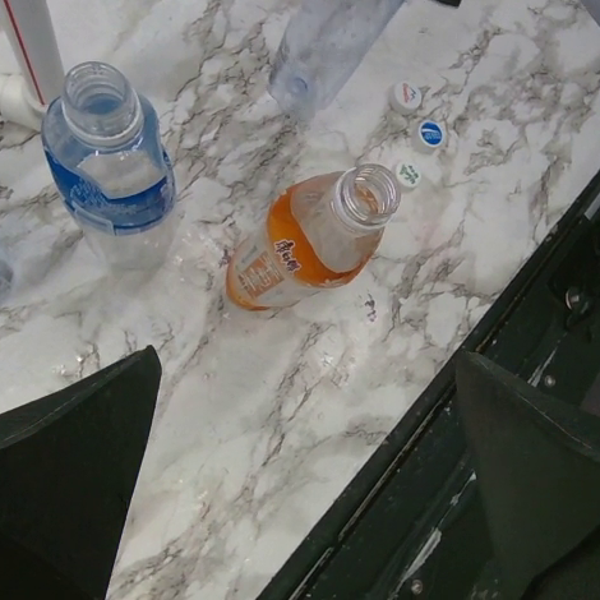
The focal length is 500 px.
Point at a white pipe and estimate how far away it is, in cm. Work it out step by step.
Position in the image: (23, 12)
Endpoints: (12, 48), (54, 37)
Apparent size = sqrt((54 - 12)**2 + (48 - 37)**2) = 43 px
Real size ~ 2.4 cm
Depth = focal length * real size / apparent size = 500 * 2.4 / 43 = 27.9 cm
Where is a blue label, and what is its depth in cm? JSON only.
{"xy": [134, 213], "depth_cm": 26.2}
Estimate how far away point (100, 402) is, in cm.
11.1
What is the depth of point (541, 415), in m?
0.10
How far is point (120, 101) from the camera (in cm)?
21.0
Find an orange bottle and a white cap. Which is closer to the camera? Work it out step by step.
Orange bottle: at (321, 235), depth ~ 24.5 cm
White cap: at (404, 95), depth ~ 50.2 cm
Depths: 24.5 < 50.2
Closer to the camera: orange bottle
